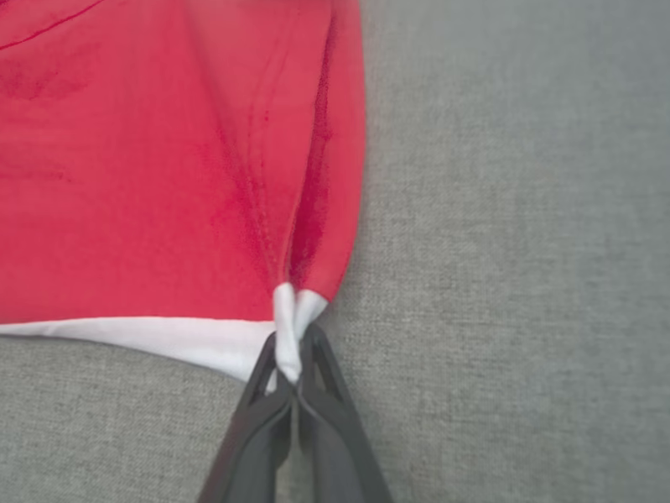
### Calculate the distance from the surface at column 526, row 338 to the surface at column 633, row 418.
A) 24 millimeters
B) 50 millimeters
A) 24 millimeters

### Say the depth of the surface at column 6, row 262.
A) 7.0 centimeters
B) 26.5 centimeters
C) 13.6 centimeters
C) 13.6 centimeters

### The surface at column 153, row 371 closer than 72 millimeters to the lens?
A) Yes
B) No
B) No

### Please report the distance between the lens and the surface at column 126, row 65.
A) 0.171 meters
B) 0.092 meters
A) 0.171 meters

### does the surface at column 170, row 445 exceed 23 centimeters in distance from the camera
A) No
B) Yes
A) No

